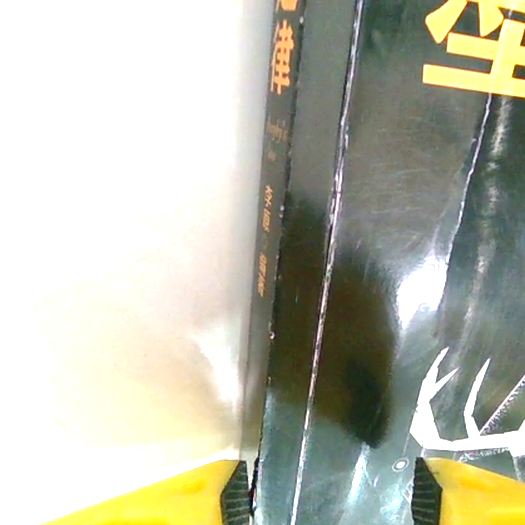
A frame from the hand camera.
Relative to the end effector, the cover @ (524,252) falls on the right.
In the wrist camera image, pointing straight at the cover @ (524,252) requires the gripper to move up.
